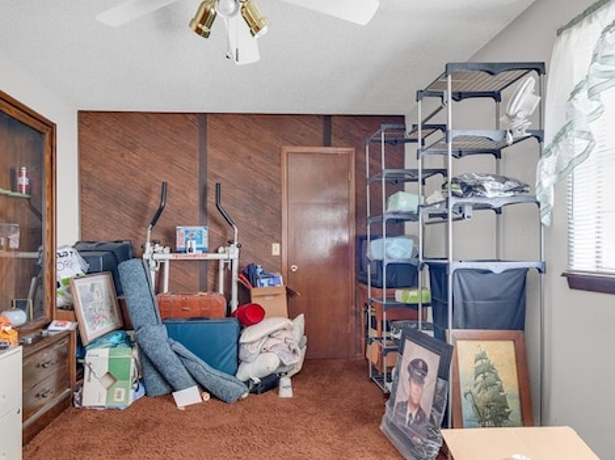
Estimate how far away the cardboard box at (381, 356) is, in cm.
314.3
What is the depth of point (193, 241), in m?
3.785
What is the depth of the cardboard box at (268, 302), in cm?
361.5
